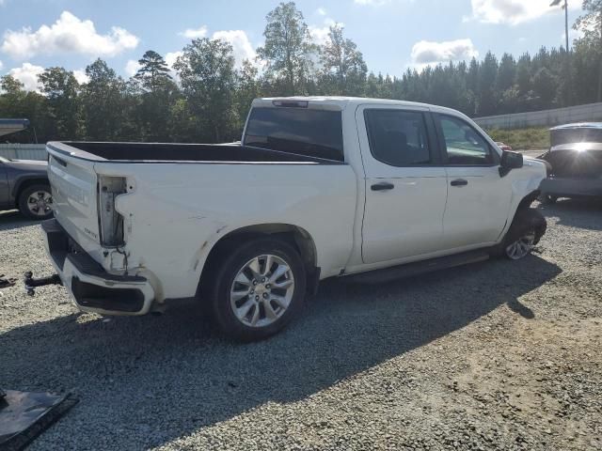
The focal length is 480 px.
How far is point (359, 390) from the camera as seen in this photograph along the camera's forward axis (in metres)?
3.10

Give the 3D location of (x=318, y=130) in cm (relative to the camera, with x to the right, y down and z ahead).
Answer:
(16, -87, 438)

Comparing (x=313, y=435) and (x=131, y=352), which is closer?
(x=313, y=435)

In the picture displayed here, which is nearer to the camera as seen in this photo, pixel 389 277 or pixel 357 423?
pixel 357 423

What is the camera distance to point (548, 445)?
2.59m

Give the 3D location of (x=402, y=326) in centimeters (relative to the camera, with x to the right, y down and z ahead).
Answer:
(86, 86, 407)

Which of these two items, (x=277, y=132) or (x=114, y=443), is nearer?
(x=114, y=443)

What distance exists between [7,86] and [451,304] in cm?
7820

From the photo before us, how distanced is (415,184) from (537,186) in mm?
2355

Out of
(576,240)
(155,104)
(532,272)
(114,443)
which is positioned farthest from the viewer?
(155,104)

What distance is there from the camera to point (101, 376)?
3.26 metres

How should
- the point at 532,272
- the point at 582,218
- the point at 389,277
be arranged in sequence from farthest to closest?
the point at 582,218, the point at 532,272, the point at 389,277

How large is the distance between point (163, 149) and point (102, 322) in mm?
1817

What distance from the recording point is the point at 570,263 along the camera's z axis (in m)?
5.85

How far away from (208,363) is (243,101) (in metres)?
60.1

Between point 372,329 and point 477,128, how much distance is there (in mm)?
2674

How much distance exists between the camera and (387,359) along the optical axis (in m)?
3.51

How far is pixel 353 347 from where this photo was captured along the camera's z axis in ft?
12.1

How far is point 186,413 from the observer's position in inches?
111

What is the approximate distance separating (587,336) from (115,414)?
3.57 m

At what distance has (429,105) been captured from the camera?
4875mm

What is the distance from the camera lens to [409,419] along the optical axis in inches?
110

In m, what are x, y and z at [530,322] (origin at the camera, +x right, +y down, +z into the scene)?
(1.98, 0.84, 4.14)
